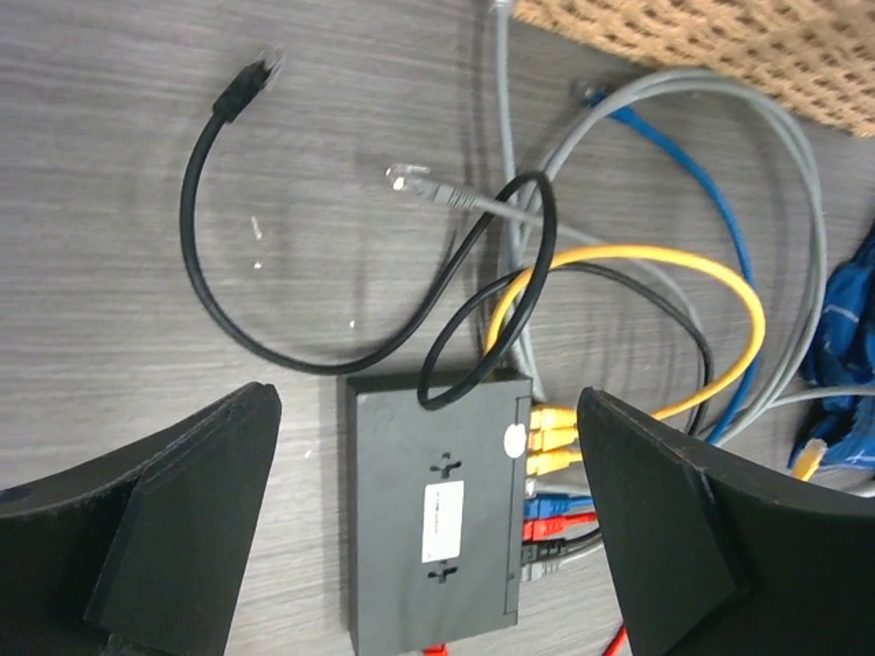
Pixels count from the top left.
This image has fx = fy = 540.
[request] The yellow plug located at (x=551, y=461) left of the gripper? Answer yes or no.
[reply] No.
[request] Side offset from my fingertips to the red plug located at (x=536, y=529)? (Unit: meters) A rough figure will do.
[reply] Looks like 0.06 meters to the right.
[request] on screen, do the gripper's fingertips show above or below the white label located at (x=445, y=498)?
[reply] The gripper's fingertips appear above the white label located at (x=445, y=498) in the picture.
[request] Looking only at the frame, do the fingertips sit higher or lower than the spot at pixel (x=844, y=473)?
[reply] The fingertips are higher in the frame.
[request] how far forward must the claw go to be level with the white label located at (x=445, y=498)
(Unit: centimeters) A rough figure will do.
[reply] 4 centimeters forward.
